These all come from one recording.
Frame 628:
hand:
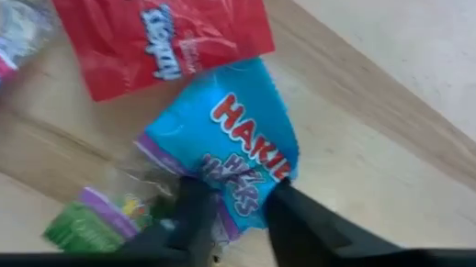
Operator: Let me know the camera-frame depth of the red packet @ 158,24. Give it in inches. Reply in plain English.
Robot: From the lens, the red packet @ 158,24 is about 3.2 inches away.
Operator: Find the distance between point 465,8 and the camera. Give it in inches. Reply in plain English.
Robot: The range from the camera to point 465,8 is 4.1 inches.
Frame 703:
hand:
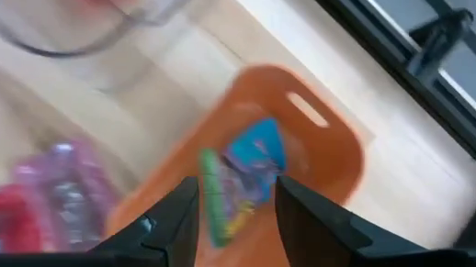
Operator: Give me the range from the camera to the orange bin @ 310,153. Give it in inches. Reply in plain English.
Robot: The orange bin @ 310,153 has a depth from the camera of 9.3 inches.
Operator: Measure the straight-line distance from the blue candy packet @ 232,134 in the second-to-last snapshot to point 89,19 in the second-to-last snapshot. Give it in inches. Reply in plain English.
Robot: A straight line from the blue candy packet @ 232,134 in the second-to-last snapshot to point 89,19 in the second-to-last snapshot would be 2.0 inches long.
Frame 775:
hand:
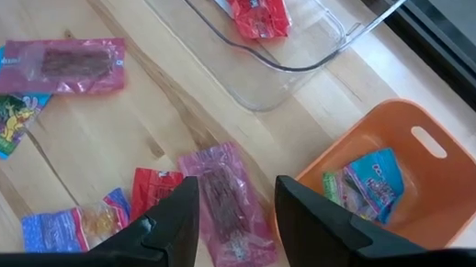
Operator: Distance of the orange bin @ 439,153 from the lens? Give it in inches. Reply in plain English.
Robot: The orange bin @ 439,153 has a depth from the camera of 10.3 inches.
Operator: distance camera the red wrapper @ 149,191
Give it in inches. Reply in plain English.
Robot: The distance between the camera and the red wrapper @ 149,191 comes out to 10.0 inches.
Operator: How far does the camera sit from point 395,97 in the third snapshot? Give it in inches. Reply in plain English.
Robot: Seen from the camera, point 395,97 in the third snapshot lies at a depth of 12.4 inches.
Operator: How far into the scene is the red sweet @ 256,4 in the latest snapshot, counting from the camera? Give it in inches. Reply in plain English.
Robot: Relative to the camera, the red sweet @ 256,4 in the latest snapshot sits at a depth of 12.2 inches.
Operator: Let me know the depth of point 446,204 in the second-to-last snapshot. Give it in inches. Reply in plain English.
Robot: The depth at point 446,204 in the second-to-last snapshot is 10.8 inches.
